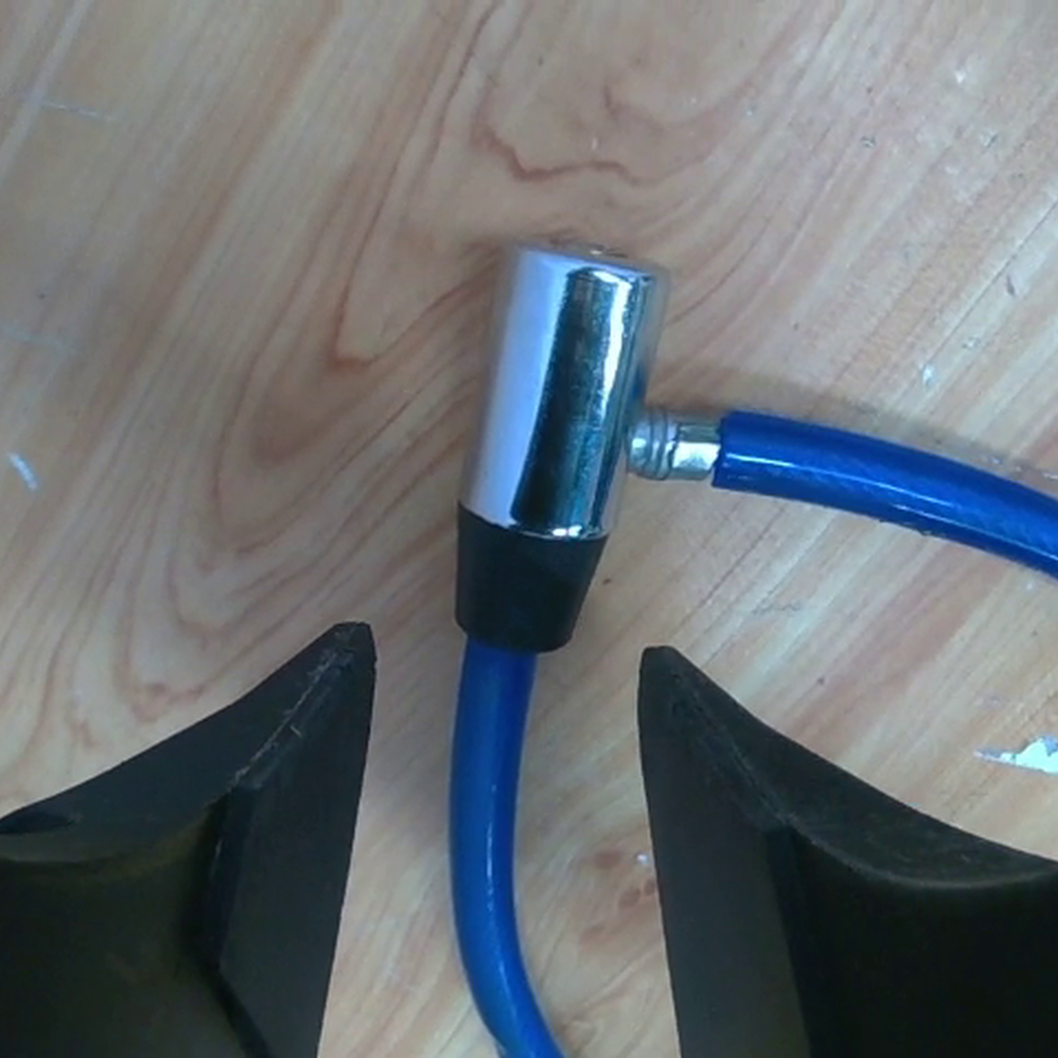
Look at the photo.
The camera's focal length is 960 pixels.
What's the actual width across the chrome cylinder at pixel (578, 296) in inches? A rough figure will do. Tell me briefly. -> Something like 1 inch.
